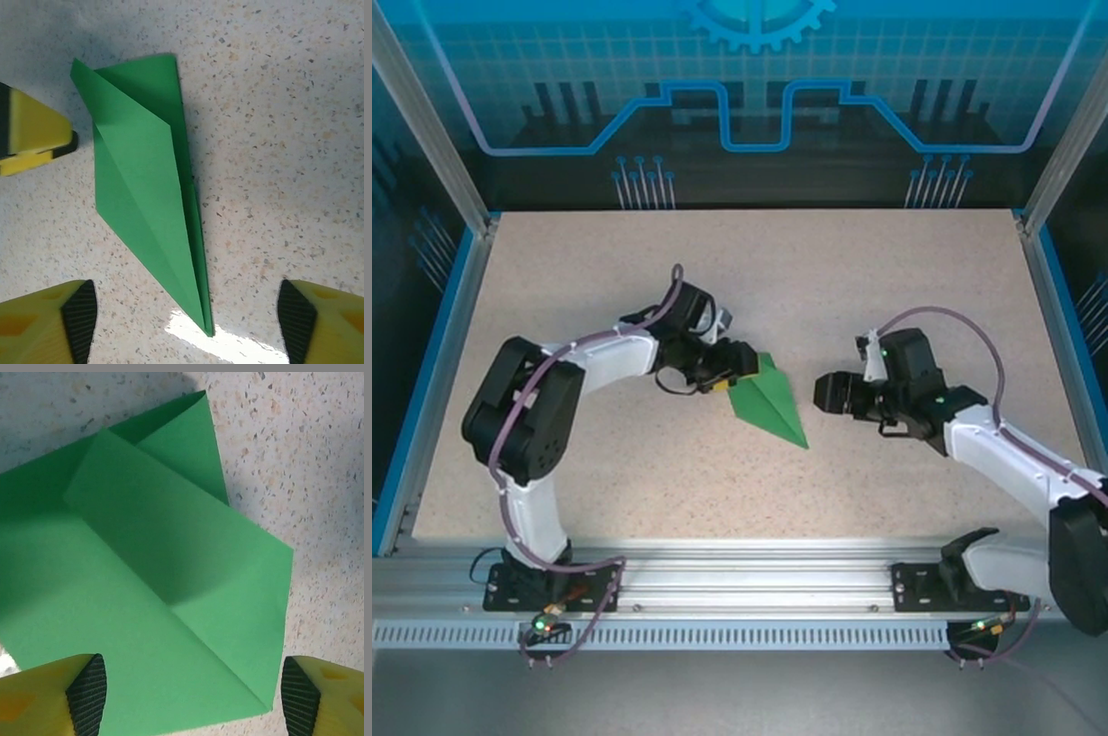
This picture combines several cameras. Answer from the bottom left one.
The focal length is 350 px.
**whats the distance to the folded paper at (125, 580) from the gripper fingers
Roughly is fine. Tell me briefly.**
About 4 centimeters straight-line.

